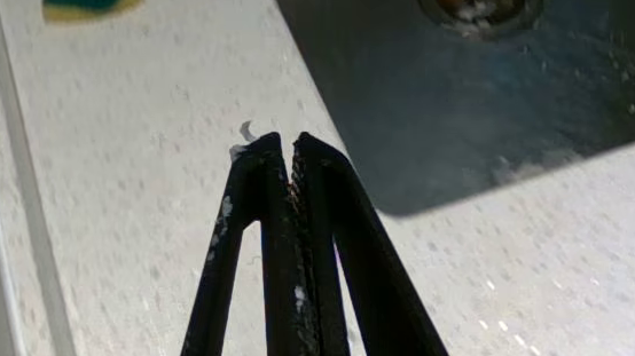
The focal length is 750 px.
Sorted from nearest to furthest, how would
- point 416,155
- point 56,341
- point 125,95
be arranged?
point 56,341 → point 125,95 → point 416,155

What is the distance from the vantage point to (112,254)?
1.079 ft

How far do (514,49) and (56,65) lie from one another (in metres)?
0.44

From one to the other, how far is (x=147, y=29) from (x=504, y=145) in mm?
346

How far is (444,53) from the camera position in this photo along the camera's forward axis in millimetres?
689

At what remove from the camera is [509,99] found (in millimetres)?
661

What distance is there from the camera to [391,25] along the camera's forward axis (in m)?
0.71

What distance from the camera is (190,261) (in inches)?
12.98

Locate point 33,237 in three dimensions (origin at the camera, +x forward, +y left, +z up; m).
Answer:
(0.298, 0.117, -0.025)

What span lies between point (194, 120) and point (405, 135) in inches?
12.14

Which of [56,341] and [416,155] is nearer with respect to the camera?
[56,341]

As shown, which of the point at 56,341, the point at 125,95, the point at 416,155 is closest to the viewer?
the point at 56,341

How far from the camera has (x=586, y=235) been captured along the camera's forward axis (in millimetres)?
354

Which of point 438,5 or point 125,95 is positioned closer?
point 125,95

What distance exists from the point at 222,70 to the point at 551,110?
1.190 feet

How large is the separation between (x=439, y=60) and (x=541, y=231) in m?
0.36

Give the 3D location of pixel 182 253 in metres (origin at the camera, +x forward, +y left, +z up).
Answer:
(0.331, 0.061, -0.034)

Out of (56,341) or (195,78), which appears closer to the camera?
(56,341)

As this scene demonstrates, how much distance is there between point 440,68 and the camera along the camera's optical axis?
682 mm

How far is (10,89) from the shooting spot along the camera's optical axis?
0.35 meters

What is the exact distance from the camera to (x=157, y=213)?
0.34 m

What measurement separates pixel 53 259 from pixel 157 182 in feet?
0.20

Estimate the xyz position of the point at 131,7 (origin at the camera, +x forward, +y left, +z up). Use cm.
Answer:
(39.9, 10.1, 9.2)
